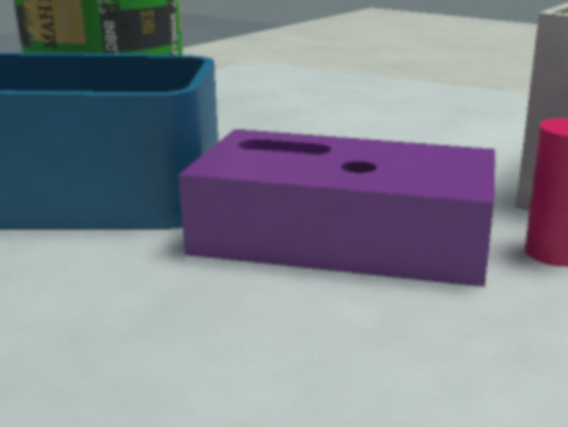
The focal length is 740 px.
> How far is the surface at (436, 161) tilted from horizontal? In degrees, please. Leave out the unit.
0
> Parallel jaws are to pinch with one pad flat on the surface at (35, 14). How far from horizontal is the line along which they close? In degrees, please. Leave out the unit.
0
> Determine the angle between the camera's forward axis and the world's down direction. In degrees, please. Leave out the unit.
67
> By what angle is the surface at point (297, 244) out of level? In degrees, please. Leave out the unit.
90
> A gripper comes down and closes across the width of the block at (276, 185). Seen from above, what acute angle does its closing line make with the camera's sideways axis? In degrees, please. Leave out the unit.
74
